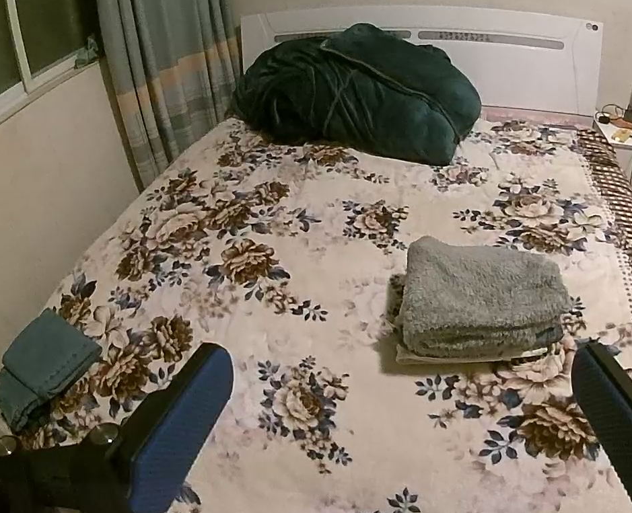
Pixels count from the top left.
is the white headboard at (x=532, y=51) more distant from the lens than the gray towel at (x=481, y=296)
yes
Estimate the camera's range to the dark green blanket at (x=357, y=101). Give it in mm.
1388 mm, roughly.
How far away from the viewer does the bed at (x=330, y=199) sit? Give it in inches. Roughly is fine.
Its depth is about 49 in.
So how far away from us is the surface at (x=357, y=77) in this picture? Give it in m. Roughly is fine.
The surface at (x=357, y=77) sits about 1.40 m away.
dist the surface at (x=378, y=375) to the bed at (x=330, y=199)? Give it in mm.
Somewhere around 613 mm.
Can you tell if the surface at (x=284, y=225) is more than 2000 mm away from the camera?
no
